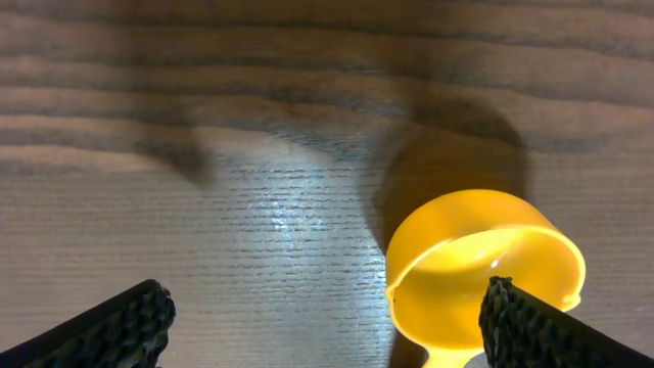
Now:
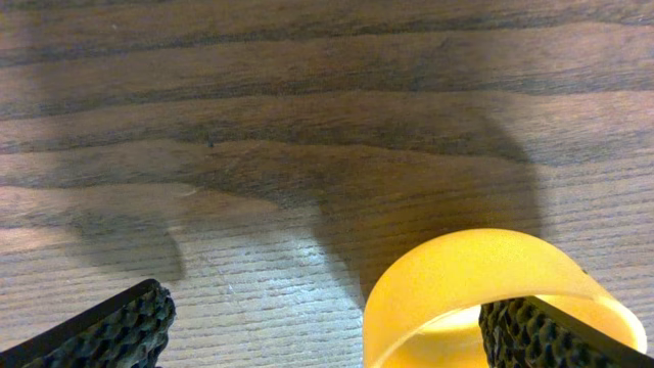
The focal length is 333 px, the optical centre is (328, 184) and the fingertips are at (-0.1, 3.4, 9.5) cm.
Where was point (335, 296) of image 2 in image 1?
[363, 235]
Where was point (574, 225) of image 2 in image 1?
[549, 199]
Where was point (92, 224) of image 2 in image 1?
[184, 156]
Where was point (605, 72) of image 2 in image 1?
[586, 87]
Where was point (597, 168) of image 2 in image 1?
[571, 158]
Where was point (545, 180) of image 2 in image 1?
[533, 162]
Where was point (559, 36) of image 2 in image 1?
[558, 56]
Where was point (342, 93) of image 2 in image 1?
[396, 78]
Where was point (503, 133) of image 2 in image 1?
[507, 123]
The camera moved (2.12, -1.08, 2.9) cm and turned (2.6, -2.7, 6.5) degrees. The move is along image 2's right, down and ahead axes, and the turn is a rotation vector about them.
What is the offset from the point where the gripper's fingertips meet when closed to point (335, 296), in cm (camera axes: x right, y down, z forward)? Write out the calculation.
Same point in image 1: (363, 235)
Lens distortion: small
Without the rotation = (363, 235) rotated by (-2.6, 2.7, -6.5) degrees = (386, 246)
Disparity in x = 386 - 335 = 51 px
Pixels from centre = 386 - 328 = 58 px
Depth = (focal length * move right - pixels from centre * move ahead) / disparity = (333 * 2.12 - 58 * 2.9) / 51 = (705.96 - 168.2) / 51 = 537.76 / 51 = 10.5 cm
Right of the camera = (x - centre x) * depth / focal length = (335 - 328) * 10.5 / 333 = 0.2 cm
Down from the camera = (y - centre y) * depth / focal length = (296 - 184) * 10.5 / 333 = 3.5 cm
From the fingertips = (right, down, depth) - fingertips = (0.2, 3.5, 10.5) - (-0.1, 3.4, 9.5) = (0.3, 0.1, 1.0) cm
Between the fingers? maybe
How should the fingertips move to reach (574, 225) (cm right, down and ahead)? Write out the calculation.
Same point in image 1: (549, 199)
Lens distortion: small
Without the rotation = (549, 199) rotated by (-2.6, 2.7, -6.5) degrees = (574, 188)
Disparity in y = 188 - 225 = -37 px
Pixels from centre = 188 - 184 = 4 px
Depth = (focal length * move down - pixels from centre * move ahead) / disparity = (333 * (-1.08) - 4 * 2.9) / (-37) = (-359.64 - 11.6) / (-37) = -371.24 / (-37) = 10.0 cm
Right of the camera = (x - centre x) * depth / focal length = (574 - 328) * 10.0 / 333 = 7.4 cm
Down from the camera = (y - centre y) * depth / focal length = (225 - 184) * 10.0 / 333 = 1.2 cm
From the fingertips = (right, down, depth) - fingertips = (7.4, 1.2, 10.0) - (-0.1, 3.4, 9.5) = (7.5, -2.2, 0.5) cm
Between the fingers? no
